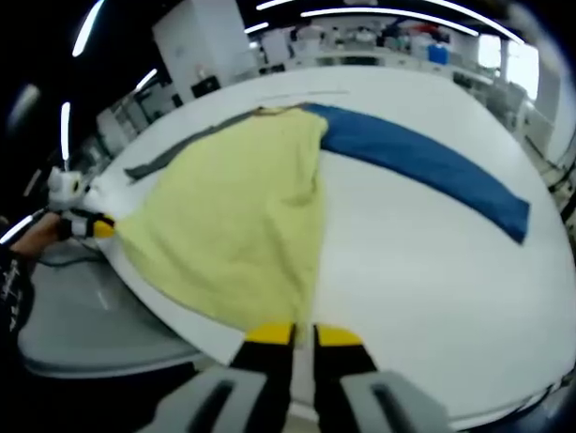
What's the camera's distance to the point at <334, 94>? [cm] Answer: 42.7 centimeters
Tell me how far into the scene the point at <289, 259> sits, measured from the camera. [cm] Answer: 15.2 centimeters
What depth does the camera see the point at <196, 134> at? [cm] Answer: 46.6 centimeters
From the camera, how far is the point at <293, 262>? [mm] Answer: 149 millimeters
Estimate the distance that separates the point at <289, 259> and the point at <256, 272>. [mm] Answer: 30 millimeters
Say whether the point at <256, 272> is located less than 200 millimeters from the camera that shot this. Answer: yes
